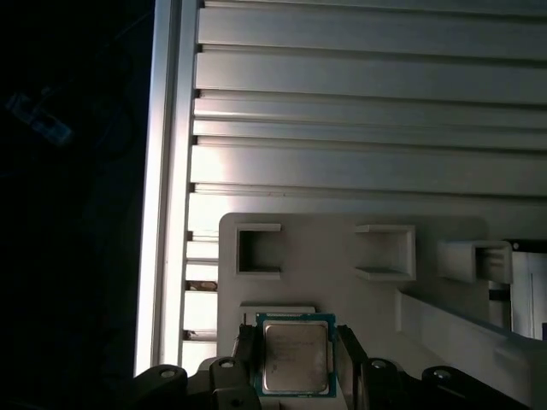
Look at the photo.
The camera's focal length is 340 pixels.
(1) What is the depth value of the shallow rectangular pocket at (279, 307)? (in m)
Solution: 0.260
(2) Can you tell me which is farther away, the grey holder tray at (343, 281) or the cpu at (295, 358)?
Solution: grey holder tray
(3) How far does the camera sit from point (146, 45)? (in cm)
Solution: 116.6
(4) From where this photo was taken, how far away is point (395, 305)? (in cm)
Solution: 26.9
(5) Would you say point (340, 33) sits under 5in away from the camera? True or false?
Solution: false
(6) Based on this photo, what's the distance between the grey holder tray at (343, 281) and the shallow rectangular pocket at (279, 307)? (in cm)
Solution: 5.5
